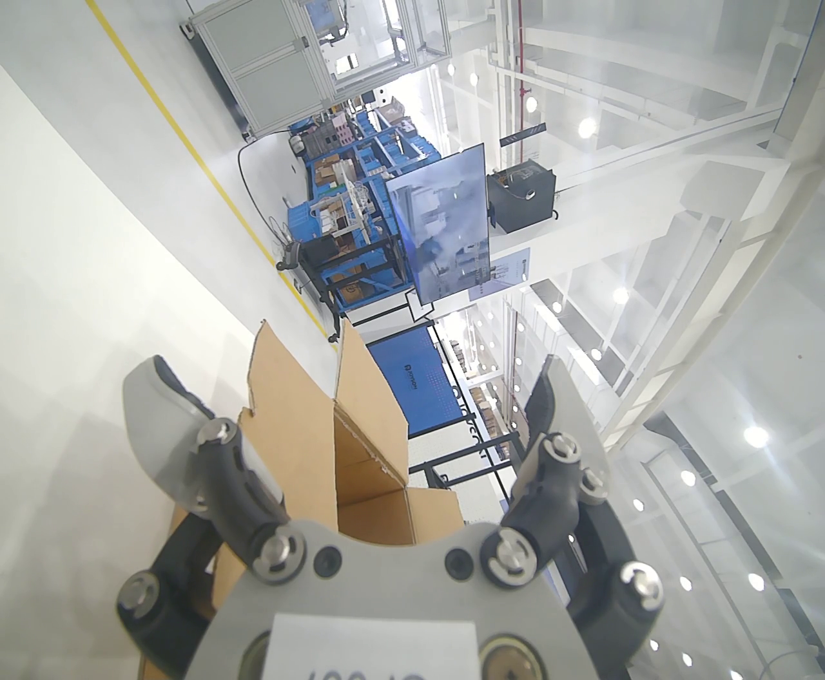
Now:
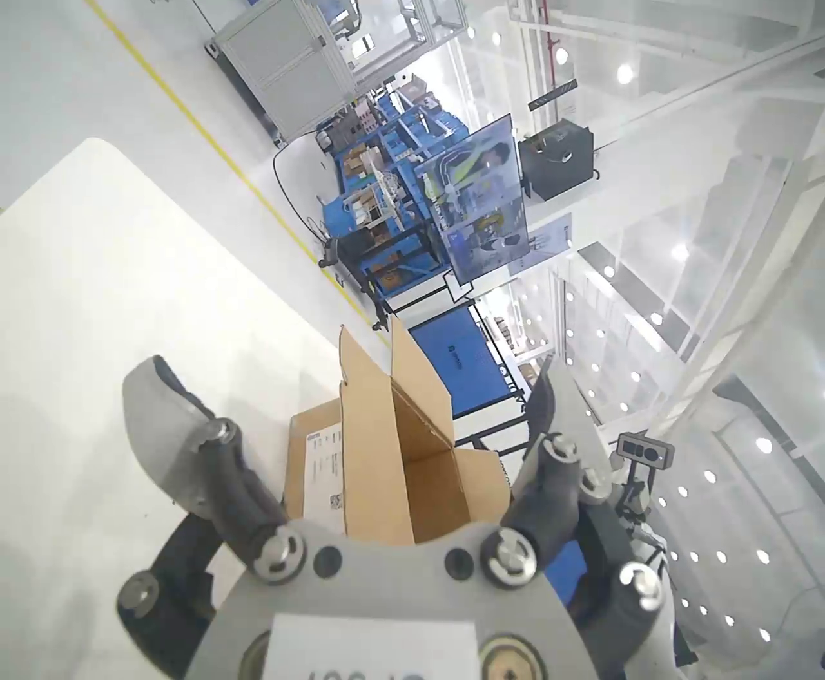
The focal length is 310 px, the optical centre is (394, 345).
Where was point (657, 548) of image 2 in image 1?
hidden
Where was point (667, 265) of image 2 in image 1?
[608, 306]
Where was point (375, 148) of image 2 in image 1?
[349, 160]
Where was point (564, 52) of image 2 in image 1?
[534, 101]
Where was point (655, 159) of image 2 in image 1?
[608, 208]
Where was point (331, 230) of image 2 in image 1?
[294, 233]
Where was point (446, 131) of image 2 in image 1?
[420, 155]
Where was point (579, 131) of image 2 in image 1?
[543, 172]
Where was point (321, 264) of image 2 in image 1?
[279, 266]
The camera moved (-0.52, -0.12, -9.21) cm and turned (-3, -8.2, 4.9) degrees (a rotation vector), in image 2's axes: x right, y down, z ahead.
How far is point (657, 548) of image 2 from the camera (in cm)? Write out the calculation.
Same point in image 1: hidden, so can't triangulate
Estimated depth ~ 37.8 cm
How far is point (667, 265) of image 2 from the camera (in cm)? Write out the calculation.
Same point in image 1: (608, 306)
Lens distortion: too large to triangulate
Estimated depth ~ 430.4 cm
